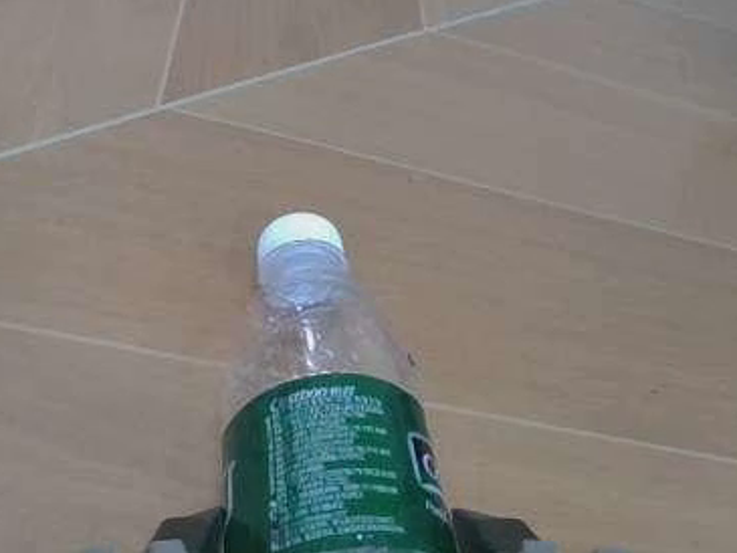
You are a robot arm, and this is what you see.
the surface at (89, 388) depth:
10.0 inches
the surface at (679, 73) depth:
21.1 inches
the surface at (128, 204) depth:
12.4 inches
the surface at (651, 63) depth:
21.1 inches
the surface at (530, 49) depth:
19.6 inches
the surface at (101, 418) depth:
9.7 inches
